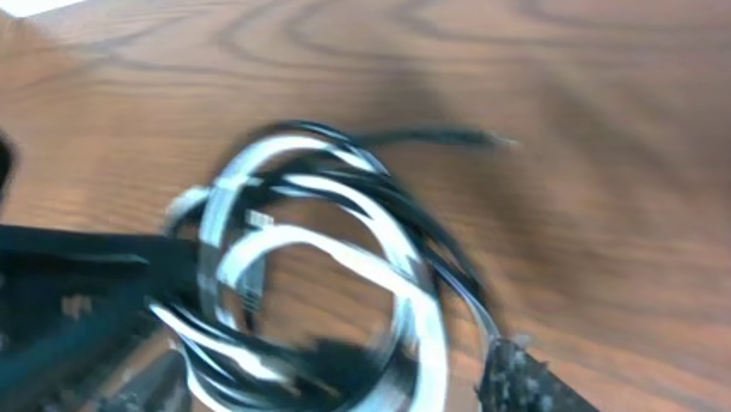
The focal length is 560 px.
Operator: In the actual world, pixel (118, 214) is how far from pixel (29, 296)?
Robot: My estimate is 0.370 m.
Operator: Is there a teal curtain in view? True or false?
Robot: false
